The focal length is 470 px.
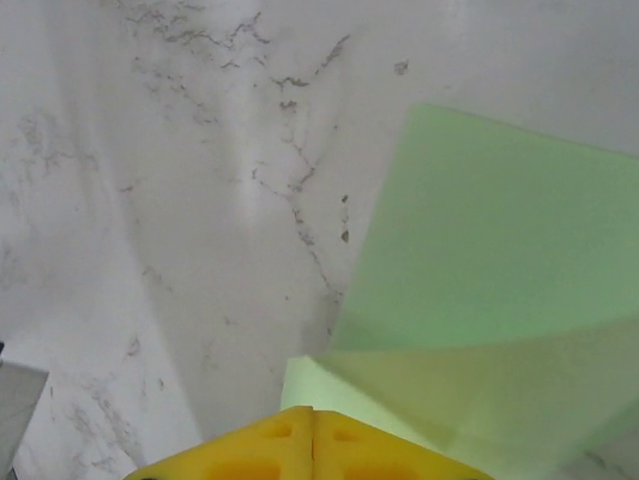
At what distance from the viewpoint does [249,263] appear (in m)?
0.154

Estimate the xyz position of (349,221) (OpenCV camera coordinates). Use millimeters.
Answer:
(8, -5, 127)

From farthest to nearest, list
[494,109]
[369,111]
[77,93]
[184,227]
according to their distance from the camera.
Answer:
[77,93] > [184,227] > [369,111] > [494,109]

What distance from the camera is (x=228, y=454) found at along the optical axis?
0.231ft

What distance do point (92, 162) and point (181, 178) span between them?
83mm

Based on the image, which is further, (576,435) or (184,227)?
(184,227)

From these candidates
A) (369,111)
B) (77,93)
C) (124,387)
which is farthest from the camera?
(77,93)

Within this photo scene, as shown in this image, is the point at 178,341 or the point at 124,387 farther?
the point at 124,387

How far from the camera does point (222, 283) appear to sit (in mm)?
165

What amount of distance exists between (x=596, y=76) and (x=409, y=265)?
55 mm

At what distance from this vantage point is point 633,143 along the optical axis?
8.4cm

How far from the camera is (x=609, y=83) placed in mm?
86

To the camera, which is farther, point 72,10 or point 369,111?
point 72,10

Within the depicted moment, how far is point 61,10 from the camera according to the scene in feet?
0.858

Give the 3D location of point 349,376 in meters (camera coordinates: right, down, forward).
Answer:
(0.009, 0.039, 0.133)

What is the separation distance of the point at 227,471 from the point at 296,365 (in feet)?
0.234

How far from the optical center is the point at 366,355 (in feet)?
0.427

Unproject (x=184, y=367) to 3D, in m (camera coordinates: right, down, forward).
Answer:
(-0.053, 0.050, 0.182)

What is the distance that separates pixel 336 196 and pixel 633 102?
0.070m

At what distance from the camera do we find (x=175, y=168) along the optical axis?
0.604ft

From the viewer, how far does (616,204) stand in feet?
0.287

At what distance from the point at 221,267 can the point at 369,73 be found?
0.082 metres

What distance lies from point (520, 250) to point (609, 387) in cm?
3.1
